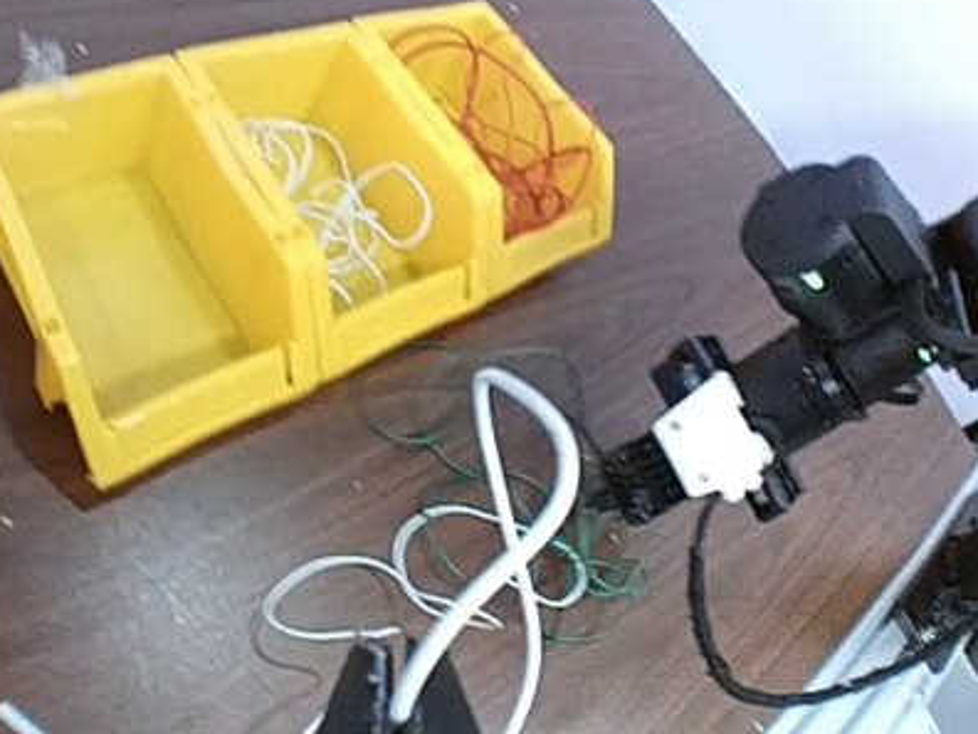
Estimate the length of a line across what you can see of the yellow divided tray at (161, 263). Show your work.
Real span ≈ 18.5 cm
Edge pixels: (214, 45), (369, 359)
Span in the image = sqrt((369 - 214)^2 + (359 - 45)^2) = 350 px
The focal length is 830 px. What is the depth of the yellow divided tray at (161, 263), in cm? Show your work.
Depth = focal length * real span / span in the image = 830 * 18.5 / 350 = 43.9 cm
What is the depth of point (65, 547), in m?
0.335
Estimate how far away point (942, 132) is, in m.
0.669
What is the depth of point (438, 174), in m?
0.460
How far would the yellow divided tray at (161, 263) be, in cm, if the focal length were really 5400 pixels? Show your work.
Depth = focal length * real span / span in the image = 5400 * 18.5 / 350 = 285.4 cm
